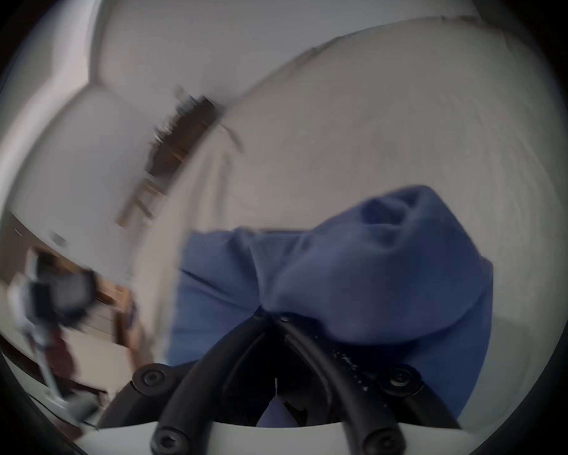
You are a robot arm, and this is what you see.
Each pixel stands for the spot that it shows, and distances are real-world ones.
> how far point (x=144, y=210) from point (x=363, y=106)
Answer in a sentence.
Point (x=144, y=210) and point (x=363, y=106) sit about 1562 mm from each other.
> Which is nearer to the camera, would you say: point (x=327, y=143) or point (x=379, y=332)? Answer in a sentence.
Between point (x=327, y=143) and point (x=379, y=332), the one closer to the camera is point (x=379, y=332).
> What is the depth value of point (x=144, y=210)? Answer in a sentence.
Looking through the camera, point (x=144, y=210) is about 1144 mm away.
> I want the one farther from the camera, point (x=169, y=210) or point (x=363, y=106). Answer in a sentence.
Comparing how far point (x=169, y=210) and point (x=363, y=106) are from the camera, the farther is point (x=169, y=210).
> Camera-to-point (x=223, y=202) range? Answer in a sentence.
The camera sees point (x=223, y=202) at a depth of 284 mm.
> What depth does the camera see point (x=144, y=122) at? Answer in a sentence.
The depth of point (x=144, y=122) is 1526 mm.
